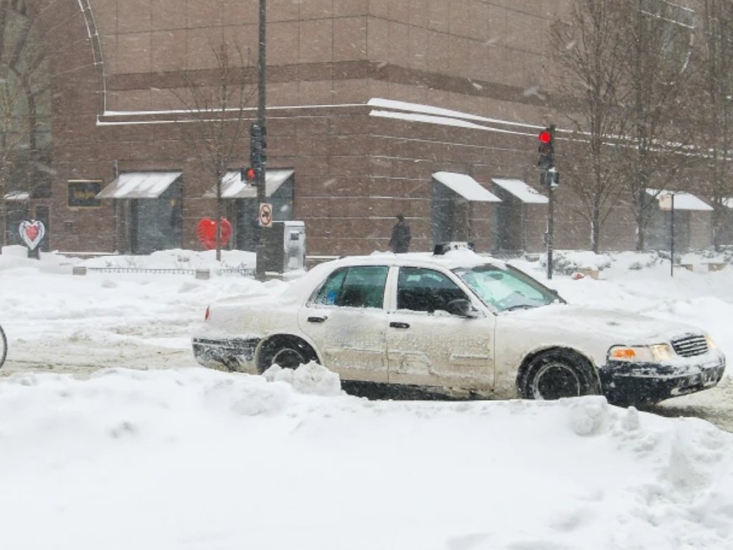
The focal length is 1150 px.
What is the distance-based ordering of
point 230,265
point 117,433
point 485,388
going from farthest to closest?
point 230,265 → point 485,388 → point 117,433

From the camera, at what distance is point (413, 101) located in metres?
37.0

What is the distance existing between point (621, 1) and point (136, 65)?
16.1 meters

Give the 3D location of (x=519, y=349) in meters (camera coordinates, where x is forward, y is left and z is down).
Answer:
(9.68, -1.28, 0.62)

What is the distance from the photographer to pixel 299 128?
36.5 metres

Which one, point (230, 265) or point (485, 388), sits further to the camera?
point (230, 265)

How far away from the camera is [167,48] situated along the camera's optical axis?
127 feet

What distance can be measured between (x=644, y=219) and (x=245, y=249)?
12814mm

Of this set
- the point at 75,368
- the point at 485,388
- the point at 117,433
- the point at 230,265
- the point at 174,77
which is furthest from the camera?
the point at 174,77

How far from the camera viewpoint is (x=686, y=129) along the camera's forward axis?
129ft

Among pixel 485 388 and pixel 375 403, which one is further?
pixel 485 388

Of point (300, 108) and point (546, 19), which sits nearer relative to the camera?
point (300, 108)

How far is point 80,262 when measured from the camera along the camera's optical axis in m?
36.0

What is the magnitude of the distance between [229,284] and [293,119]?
13.3 m

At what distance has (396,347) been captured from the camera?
10232 millimetres

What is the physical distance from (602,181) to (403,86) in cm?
698

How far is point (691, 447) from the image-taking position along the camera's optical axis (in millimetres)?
6951

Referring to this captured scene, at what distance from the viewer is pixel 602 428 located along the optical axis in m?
7.31

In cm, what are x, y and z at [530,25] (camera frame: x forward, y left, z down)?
(4225, -595, -911)

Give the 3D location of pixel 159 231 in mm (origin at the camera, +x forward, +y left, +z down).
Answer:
(39421, 7084, -1481)

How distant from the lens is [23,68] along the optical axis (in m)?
42.7

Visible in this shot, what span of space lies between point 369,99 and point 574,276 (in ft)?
33.2

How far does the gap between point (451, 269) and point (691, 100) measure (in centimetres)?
3128
